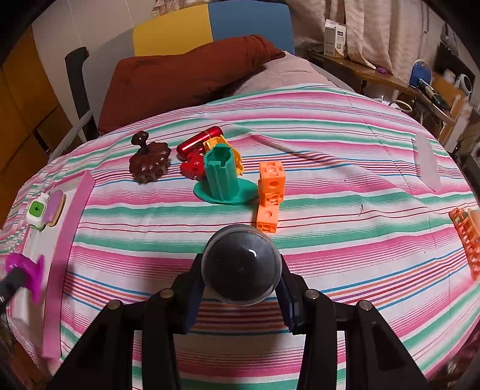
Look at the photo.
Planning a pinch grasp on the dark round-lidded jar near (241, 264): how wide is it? around 4.1 centimeters
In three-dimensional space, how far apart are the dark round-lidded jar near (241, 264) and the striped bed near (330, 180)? around 17.2 centimeters
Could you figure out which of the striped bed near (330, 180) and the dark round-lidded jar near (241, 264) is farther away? the striped bed
